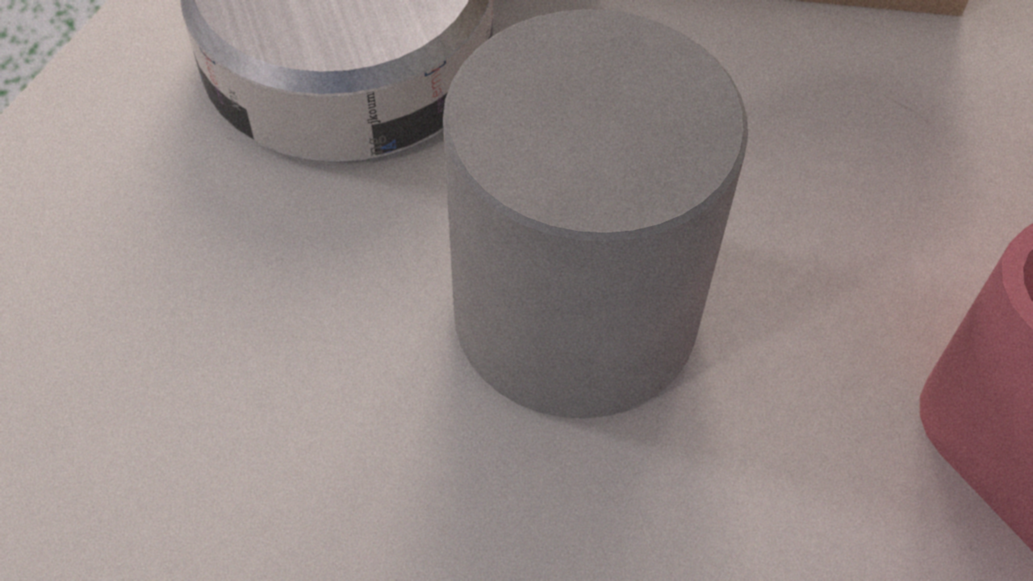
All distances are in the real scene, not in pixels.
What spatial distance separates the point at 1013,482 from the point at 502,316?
0.120 metres

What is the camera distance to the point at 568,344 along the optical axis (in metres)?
0.265

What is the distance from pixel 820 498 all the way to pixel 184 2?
0.207 m

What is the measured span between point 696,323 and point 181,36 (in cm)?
18.2

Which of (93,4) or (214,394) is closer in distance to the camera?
(214,394)

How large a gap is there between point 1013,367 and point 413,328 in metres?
0.141

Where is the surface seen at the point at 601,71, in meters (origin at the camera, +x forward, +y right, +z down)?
(0.254, 0.018, -0.046)

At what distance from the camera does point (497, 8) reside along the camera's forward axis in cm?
37.1

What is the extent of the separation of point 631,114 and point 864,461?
0.105 metres

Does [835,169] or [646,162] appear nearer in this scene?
[646,162]

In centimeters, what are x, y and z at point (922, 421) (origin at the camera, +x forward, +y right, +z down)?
(29.5, 9.8, 3.2)

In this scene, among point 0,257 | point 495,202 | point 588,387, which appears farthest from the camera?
point 0,257

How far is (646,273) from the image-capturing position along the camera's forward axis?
0.801 ft

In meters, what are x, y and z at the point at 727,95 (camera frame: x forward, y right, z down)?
(0.251, 0.044, -0.040)

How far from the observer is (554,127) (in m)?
0.246

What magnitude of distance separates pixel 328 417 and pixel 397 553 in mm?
39

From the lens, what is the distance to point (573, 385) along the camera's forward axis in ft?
0.918

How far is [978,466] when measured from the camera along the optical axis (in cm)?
28.0

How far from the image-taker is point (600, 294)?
0.812 feet

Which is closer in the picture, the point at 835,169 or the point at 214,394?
the point at 214,394

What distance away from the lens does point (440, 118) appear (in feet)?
1.096

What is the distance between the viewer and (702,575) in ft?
0.898

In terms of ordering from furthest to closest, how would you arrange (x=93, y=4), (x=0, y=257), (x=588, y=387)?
1. (x=93, y=4)
2. (x=0, y=257)
3. (x=588, y=387)
